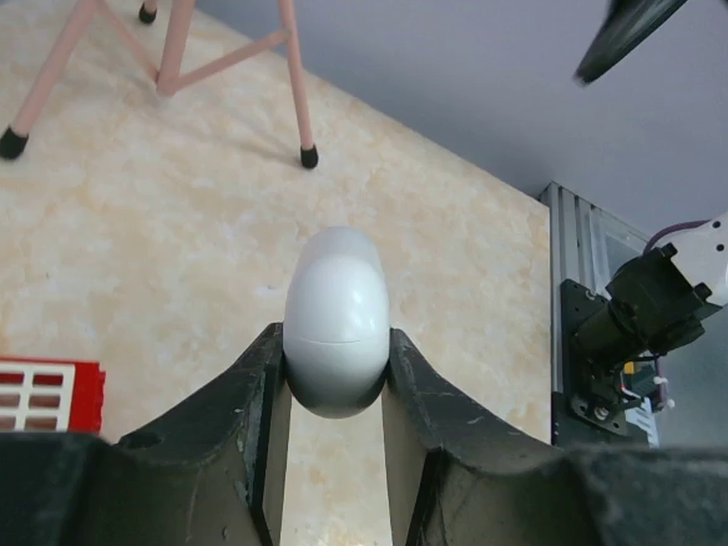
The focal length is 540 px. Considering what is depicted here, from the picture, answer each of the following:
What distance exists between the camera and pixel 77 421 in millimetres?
317

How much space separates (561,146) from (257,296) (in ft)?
1.789

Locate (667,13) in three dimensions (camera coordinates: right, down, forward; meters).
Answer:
(0.076, -0.066, 0.139)

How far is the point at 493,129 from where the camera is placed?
80.6cm

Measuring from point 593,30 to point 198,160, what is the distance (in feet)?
1.688

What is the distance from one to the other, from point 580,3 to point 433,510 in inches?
29.09

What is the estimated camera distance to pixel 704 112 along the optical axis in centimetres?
72.9

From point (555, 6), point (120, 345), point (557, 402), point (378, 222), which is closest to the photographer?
point (120, 345)

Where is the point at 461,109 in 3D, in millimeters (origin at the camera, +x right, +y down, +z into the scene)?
(141, -239, 793)

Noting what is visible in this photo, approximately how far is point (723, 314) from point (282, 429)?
884mm

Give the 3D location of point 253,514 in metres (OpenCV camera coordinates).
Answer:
(-0.021, 0.046, 0.102)

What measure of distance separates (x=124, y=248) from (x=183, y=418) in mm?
399

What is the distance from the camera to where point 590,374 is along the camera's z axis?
0.590 m

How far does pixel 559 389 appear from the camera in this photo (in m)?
0.570

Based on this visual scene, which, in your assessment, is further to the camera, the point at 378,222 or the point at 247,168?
the point at 378,222

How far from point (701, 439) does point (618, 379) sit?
12.0 centimetres

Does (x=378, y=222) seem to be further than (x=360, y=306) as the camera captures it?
Yes

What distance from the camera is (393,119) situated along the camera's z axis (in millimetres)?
760

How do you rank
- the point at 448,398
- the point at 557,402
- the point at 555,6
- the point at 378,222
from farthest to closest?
1. the point at 555,6
2. the point at 378,222
3. the point at 557,402
4. the point at 448,398

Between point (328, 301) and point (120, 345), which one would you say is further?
point (120, 345)

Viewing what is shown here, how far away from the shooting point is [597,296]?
0.691 m

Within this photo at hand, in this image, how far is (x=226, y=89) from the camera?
0.638 metres

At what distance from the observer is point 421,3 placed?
707 mm
